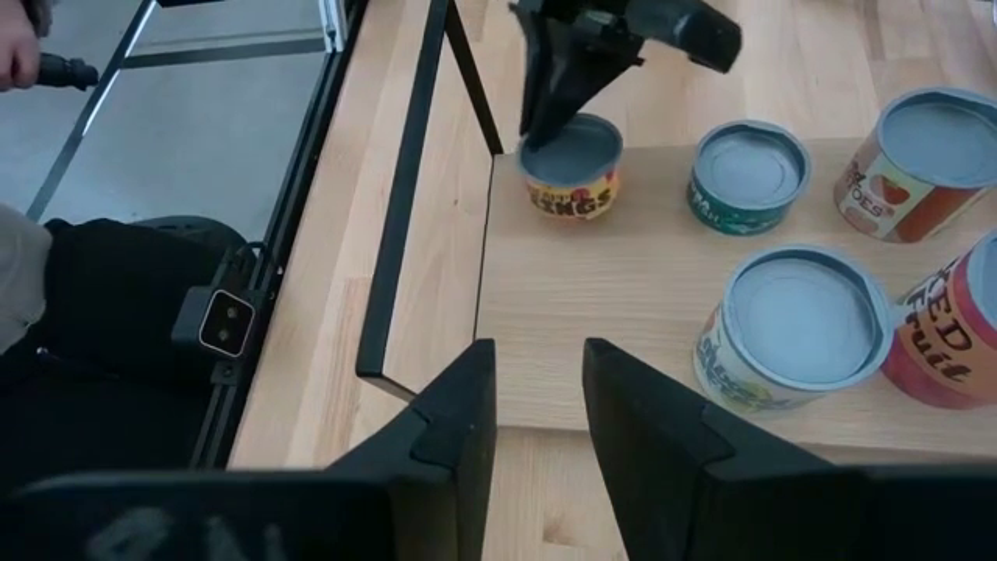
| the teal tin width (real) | 63 millimeters |
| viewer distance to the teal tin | 307 millimeters |
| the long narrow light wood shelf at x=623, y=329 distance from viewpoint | 308 millimeters |
